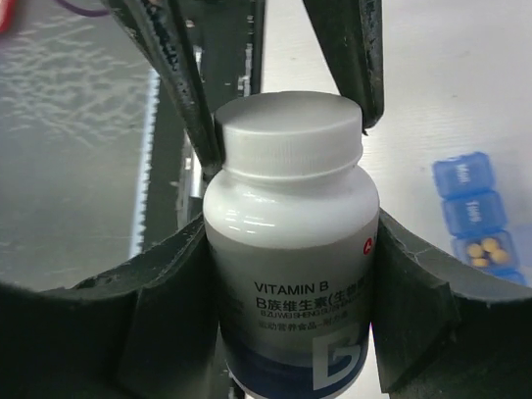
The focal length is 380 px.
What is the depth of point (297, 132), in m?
0.085
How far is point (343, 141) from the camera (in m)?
0.090
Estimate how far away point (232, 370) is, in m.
0.115
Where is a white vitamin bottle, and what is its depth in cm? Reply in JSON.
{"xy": [291, 306], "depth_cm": 9.7}
